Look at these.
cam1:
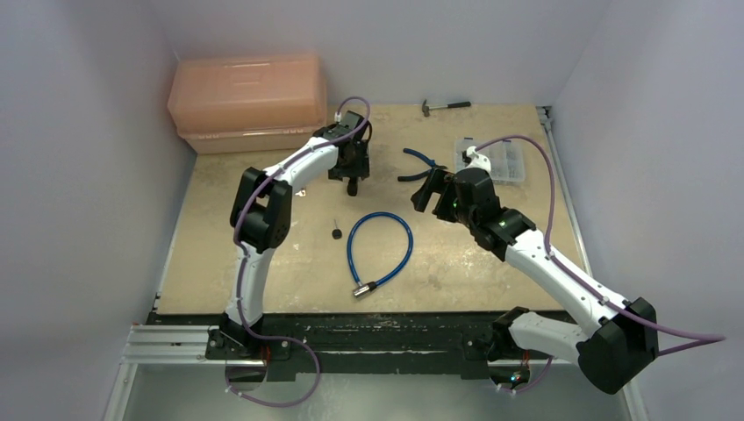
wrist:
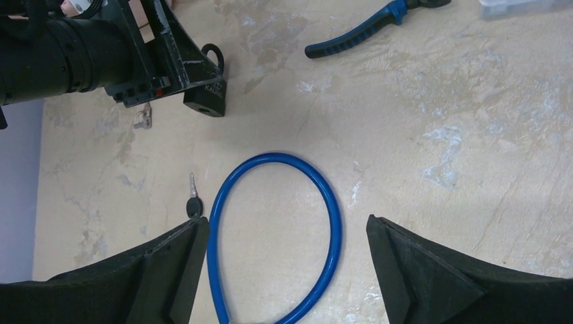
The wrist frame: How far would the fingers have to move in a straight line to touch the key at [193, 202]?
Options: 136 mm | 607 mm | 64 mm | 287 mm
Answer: 287 mm
